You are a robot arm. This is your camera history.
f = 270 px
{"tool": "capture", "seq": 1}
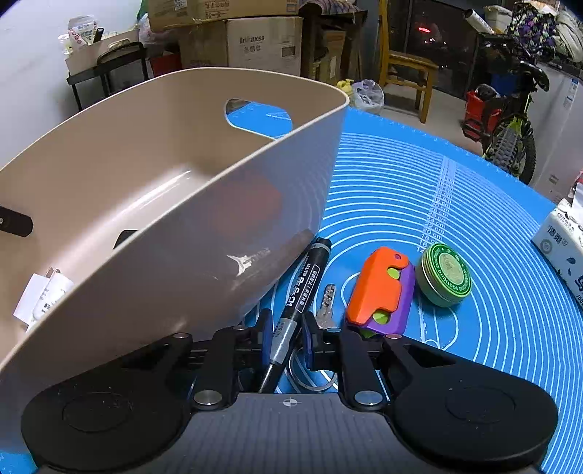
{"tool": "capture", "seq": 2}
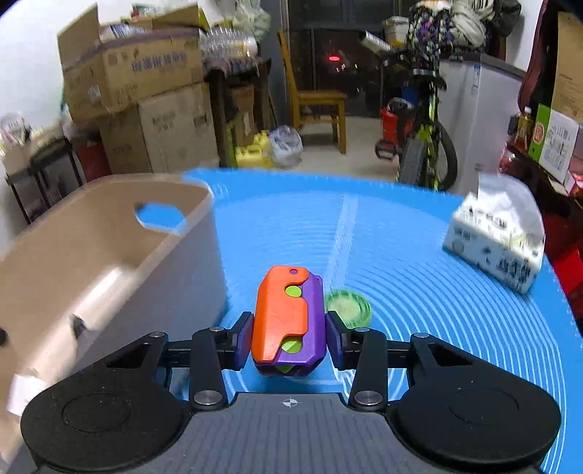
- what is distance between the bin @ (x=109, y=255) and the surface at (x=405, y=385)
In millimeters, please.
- Close to 356mm.
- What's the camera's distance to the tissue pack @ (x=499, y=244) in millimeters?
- I'd estimate 248mm.
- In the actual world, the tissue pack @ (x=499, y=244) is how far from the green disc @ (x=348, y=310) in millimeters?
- Approximately 203mm.
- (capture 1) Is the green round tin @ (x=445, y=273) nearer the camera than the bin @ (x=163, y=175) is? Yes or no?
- Yes.
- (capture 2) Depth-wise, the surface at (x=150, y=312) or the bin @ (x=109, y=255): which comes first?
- The surface at (x=150, y=312) is closer to the camera.
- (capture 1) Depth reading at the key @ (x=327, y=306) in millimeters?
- About 186mm from the camera.
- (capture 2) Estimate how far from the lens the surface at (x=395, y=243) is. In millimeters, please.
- The camera is 331mm from the surface at (x=395, y=243).
